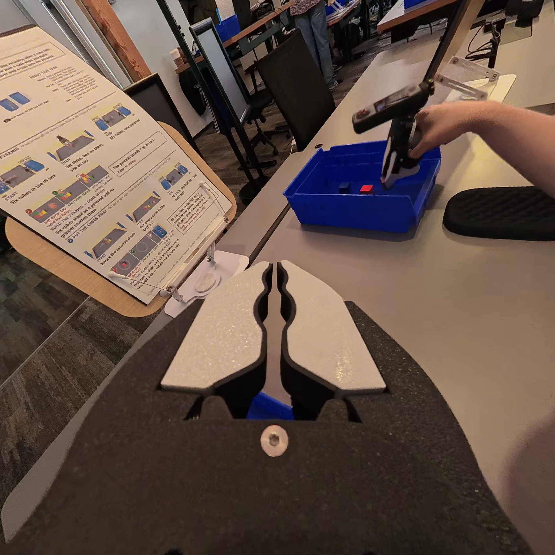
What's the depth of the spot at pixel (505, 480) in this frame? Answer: 24.1cm
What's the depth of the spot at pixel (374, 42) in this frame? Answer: 435.9cm
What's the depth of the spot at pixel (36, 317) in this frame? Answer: 253.3cm
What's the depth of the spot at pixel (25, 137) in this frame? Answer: 34.3cm
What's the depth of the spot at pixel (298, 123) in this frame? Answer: 122.1cm
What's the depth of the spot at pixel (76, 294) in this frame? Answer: 250.6cm
